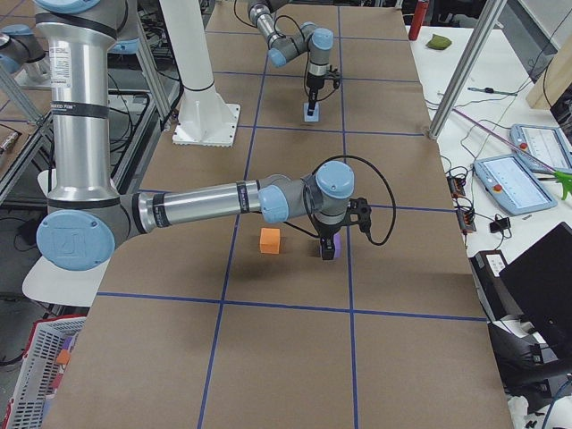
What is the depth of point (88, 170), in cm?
57.2
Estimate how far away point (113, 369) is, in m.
0.912
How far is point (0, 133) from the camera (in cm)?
148.5
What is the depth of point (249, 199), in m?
0.758
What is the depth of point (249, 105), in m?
1.564
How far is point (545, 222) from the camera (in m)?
1.310
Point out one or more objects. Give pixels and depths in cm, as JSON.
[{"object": "white pedestal column", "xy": [204, 117], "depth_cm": 136.4}, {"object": "black laptop", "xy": [540, 280], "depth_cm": 86.5}, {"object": "white plastic basket", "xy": [32, 391], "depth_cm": 149.1}, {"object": "red bottle", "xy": [418, 19], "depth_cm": 198.6}, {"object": "reacher grabber stick", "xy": [566, 179], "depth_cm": 133.1}, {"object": "aluminium frame post", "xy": [489, 21], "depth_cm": 102.1}]
